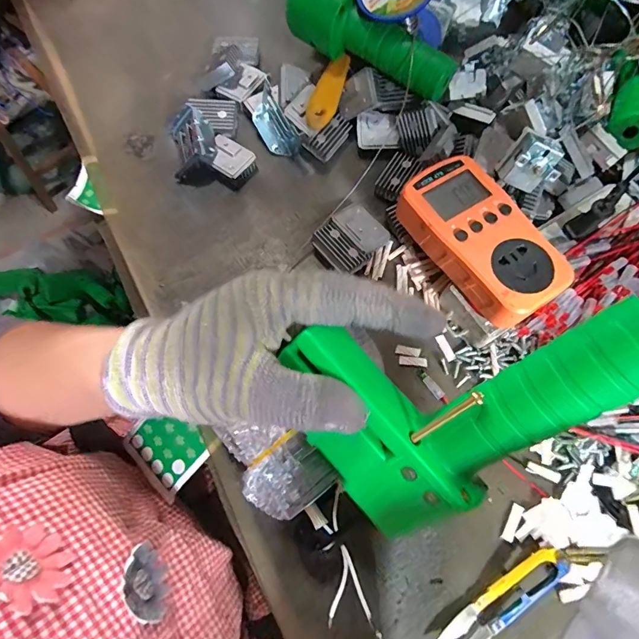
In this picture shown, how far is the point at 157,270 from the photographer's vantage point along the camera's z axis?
0.340 metres

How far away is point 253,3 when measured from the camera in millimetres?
459

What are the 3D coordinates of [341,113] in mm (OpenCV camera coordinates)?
(21, -194, 372)

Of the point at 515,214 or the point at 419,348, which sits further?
the point at 419,348

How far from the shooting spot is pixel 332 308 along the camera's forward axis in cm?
18.3

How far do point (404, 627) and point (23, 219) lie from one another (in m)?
1.391

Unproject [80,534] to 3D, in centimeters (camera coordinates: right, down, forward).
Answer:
(-11.9, 10.7, 20.1)

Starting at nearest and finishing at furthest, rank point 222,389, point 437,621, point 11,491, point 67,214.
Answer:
point 222,389
point 11,491
point 437,621
point 67,214

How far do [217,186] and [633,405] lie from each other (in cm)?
36.8

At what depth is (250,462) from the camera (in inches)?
10.27

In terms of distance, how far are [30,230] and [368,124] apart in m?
1.204

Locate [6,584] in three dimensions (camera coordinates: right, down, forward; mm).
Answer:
(-129, 110, 167)

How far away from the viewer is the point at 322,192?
1.183 ft

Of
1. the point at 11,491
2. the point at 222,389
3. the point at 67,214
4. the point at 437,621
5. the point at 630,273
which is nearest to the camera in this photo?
the point at 222,389

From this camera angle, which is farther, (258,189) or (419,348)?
(258,189)

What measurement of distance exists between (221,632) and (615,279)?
0.362 metres

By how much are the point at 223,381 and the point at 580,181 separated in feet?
1.113

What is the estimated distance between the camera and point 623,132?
1.086ft

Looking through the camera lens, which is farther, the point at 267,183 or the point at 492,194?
the point at 267,183

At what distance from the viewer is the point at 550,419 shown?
0.155 m

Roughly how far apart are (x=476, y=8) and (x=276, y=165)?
257mm

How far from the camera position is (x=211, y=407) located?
17.7 cm

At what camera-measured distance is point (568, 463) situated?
0.945 ft
